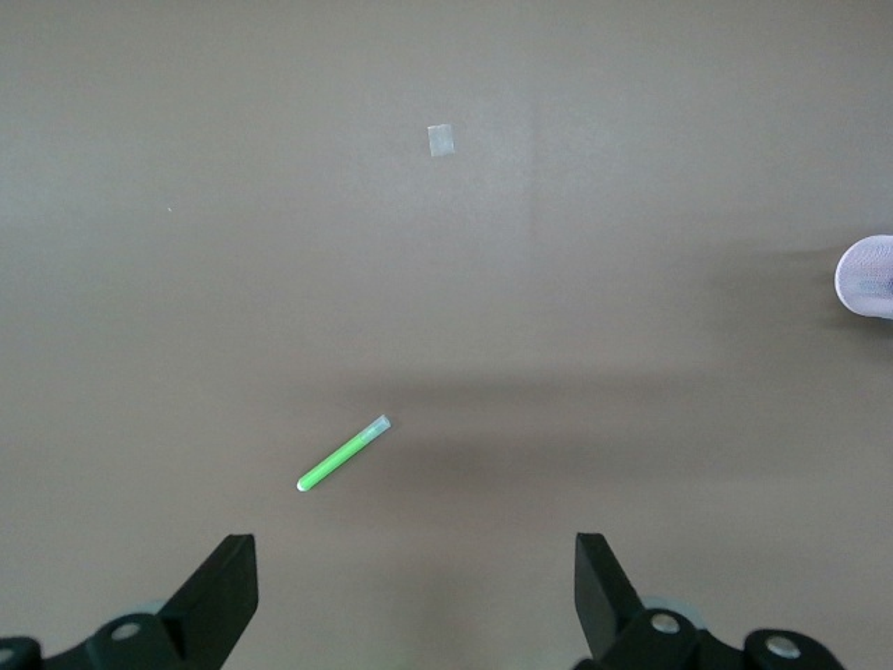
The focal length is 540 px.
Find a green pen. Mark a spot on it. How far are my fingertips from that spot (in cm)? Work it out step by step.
Where the fingertips would meet: pixel (416, 545), depth: about 16.4 cm
Green pen: pixel (345, 452), depth: about 60.9 cm
Forward = object depth - fingertip depth = 60.9 - 16.4 = 44.5 cm
Right of the fingertips: about -10.9 cm
Down from the fingertips: about 6.4 cm
Distance = sqrt(forward^2 + right^2 + down^2) = sqrt(44.5^2 + (-10.9)^2 + 6.4^2) = 46.3 cm
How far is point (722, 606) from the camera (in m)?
0.617
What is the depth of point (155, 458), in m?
0.638
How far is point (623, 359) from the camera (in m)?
0.577
